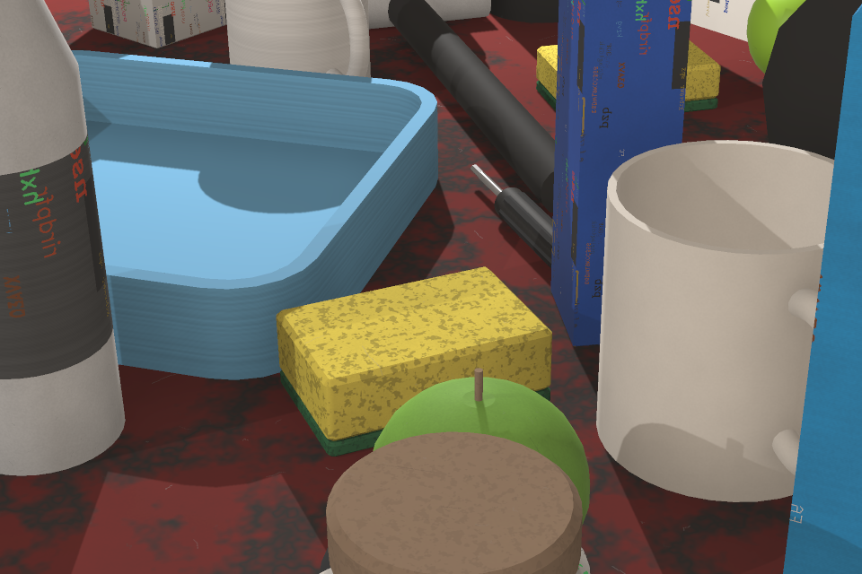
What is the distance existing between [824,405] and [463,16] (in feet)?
2.067

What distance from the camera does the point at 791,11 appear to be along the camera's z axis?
0.808 meters

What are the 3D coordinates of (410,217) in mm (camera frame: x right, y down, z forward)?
(-9, -32, 704)

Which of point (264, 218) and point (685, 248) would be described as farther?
point (264, 218)

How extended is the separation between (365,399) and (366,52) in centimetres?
28.9

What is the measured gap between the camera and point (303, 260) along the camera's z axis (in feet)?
1.917

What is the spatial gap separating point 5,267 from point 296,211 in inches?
9.17

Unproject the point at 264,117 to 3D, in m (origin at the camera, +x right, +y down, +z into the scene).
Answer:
(-0.086, -0.088, 0.779)

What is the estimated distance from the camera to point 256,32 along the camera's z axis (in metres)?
0.797

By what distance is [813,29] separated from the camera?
53.6 centimetres

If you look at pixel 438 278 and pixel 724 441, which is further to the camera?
pixel 438 278

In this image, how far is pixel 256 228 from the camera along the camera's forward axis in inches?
27.31

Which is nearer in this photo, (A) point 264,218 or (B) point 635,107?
(B) point 635,107

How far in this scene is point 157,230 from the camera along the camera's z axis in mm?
693

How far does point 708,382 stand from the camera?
49.1cm

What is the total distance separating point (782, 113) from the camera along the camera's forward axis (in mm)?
558

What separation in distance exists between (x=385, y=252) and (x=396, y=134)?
10.8cm
